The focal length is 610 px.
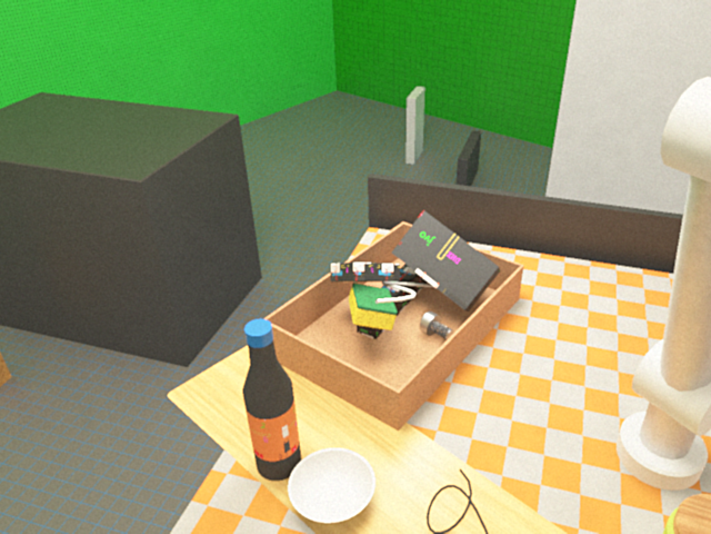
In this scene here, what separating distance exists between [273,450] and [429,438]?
8.58 inches

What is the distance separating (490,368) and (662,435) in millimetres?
276

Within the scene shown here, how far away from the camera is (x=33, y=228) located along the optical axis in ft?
6.874

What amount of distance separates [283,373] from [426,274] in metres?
0.375

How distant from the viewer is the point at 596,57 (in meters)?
2.200

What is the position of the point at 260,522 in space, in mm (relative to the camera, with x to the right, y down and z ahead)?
(-114, 309, 743)

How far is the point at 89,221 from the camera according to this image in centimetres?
198.9

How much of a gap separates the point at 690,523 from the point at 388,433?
39.8 centimetres

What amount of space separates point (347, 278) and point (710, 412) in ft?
1.768

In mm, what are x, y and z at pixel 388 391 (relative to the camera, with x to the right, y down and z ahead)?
(45, 168, 820)

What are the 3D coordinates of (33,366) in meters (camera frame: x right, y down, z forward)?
(-1.161, 0.360, 2.275)

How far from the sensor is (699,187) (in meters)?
0.516

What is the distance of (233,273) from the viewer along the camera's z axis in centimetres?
244.4

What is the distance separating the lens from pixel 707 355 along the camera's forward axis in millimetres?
632

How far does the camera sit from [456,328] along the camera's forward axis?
1.024 meters

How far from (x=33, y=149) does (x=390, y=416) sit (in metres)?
1.719

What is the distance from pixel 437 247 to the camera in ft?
3.340

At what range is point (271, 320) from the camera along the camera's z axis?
95.9cm
